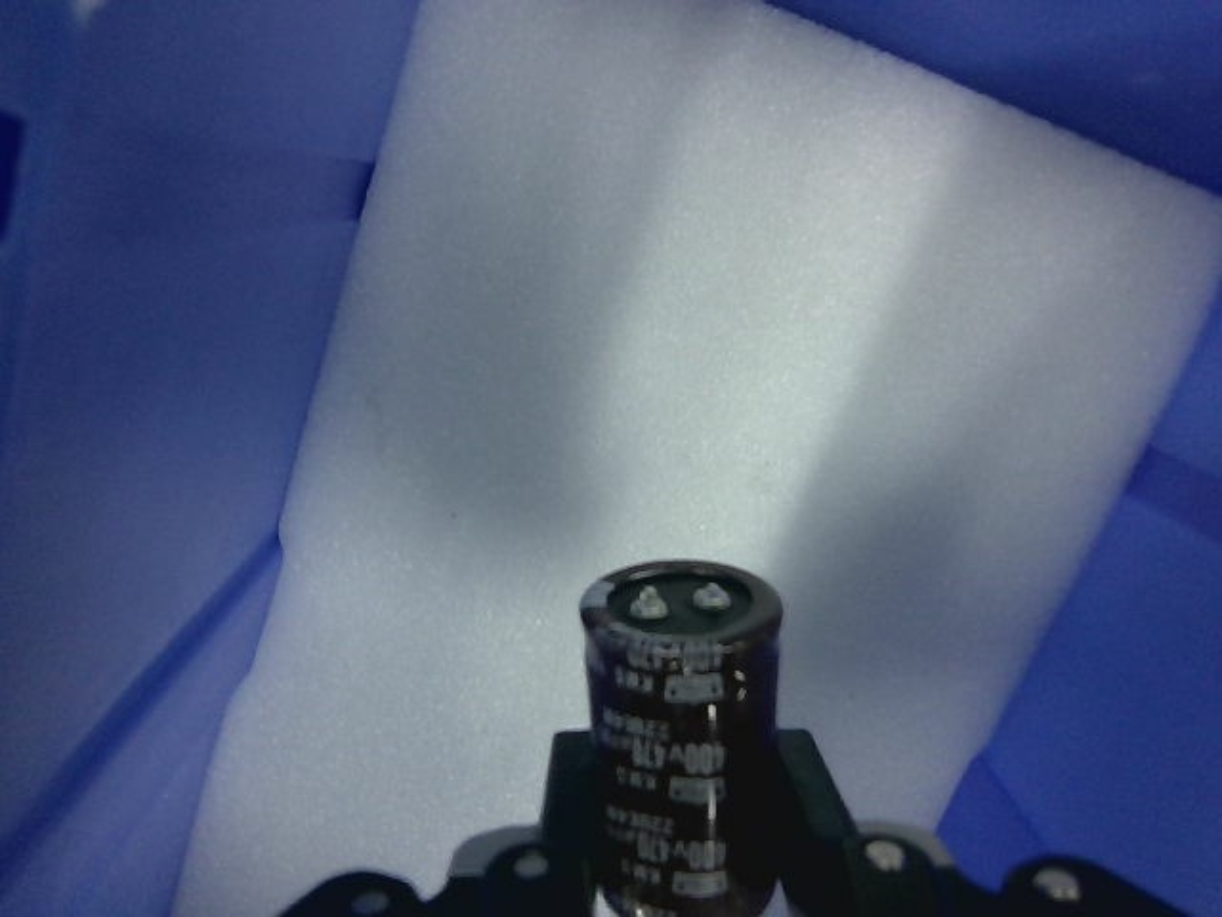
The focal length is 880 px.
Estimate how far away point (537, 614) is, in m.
0.248
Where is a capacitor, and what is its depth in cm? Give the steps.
Location: (680, 631)
Opposite edges: (592, 738), (774, 738)
Apparent size = 774 - 592 = 182 px
Physical size ≈ 2.9 cm
Depth = focal length · physical size / apparent size = 880 · 2.9 / 182 = 14.0 cm
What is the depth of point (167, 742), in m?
0.213
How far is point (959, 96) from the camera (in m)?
0.216
